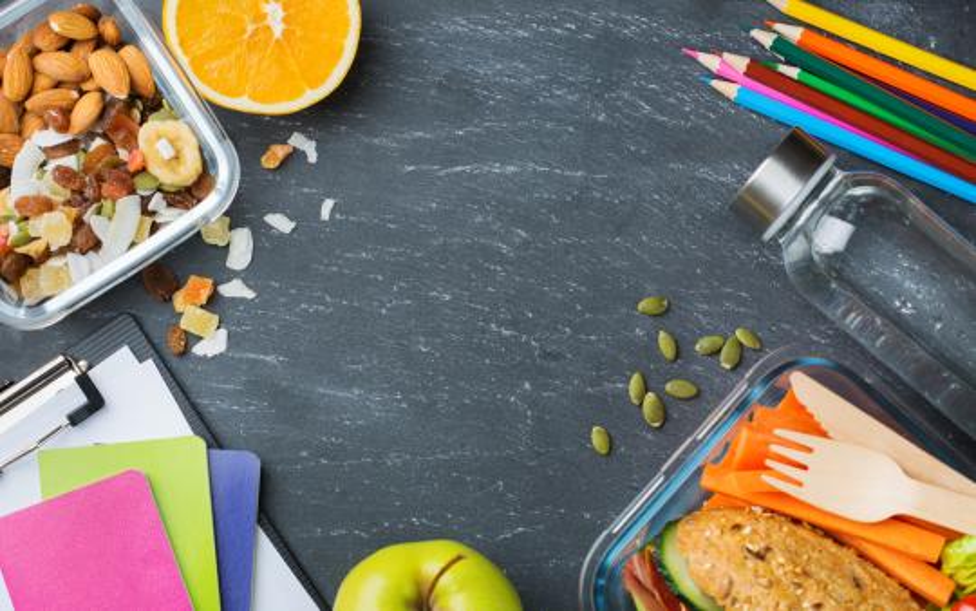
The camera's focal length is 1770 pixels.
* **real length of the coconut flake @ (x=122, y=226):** 3 centimeters.
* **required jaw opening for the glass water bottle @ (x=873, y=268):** 6 centimeters.
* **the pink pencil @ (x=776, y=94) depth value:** 67 centimeters.
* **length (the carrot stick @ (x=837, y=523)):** 9 centimeters.
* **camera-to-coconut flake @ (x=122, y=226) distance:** 67 centimeters.
